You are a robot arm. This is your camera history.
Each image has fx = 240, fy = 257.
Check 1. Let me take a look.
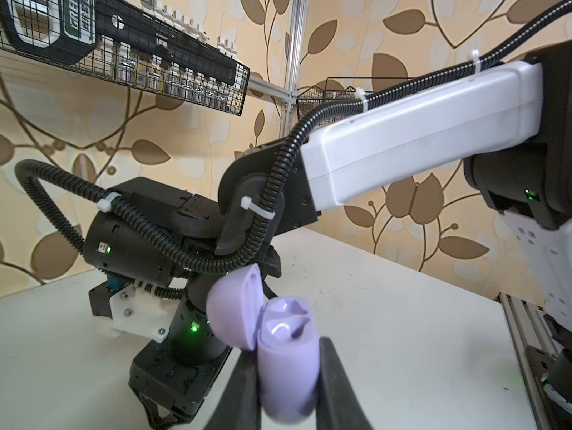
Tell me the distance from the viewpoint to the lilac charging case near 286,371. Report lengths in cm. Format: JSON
{"estimate_cm": 6.8}
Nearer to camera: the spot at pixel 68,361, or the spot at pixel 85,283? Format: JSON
{"estimate": "spot at pixel 68,361"}
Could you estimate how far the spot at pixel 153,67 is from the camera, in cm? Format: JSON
{"estimate_cm": 36.3}
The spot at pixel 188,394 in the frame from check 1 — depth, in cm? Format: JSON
{"estimate_cm": 19.5}
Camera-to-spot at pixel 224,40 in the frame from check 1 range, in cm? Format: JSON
{"estimate_cm": 44.5}
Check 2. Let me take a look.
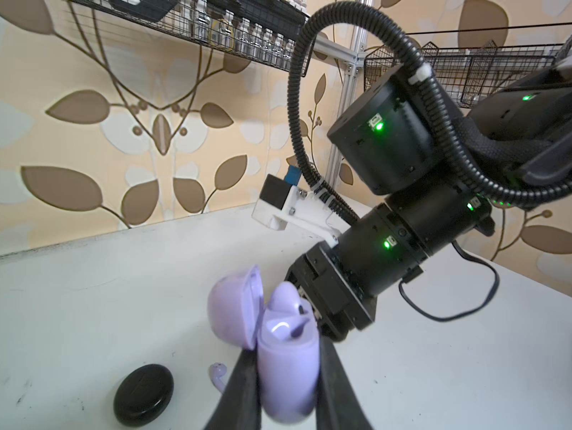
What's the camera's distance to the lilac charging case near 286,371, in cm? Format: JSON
{"estimate_cm": 6.9}
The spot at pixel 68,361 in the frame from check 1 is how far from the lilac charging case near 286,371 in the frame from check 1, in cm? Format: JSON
{"estimate_cm": 38.7}
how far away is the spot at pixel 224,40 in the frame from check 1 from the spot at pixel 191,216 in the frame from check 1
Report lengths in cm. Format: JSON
{"estimate_cm": 41.0}
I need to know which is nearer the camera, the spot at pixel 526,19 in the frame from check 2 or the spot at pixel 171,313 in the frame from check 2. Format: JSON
{"estimate": "spot at pixel 171,313 in the frame from check 2"}
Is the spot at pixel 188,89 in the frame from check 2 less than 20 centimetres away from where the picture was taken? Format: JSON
{"estimate": false}
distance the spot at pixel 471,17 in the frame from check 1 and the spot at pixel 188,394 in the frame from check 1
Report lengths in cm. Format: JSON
{"estimate_cm": 85.2}
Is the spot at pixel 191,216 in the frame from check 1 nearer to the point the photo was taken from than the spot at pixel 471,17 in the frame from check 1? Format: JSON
{"estimate": true}
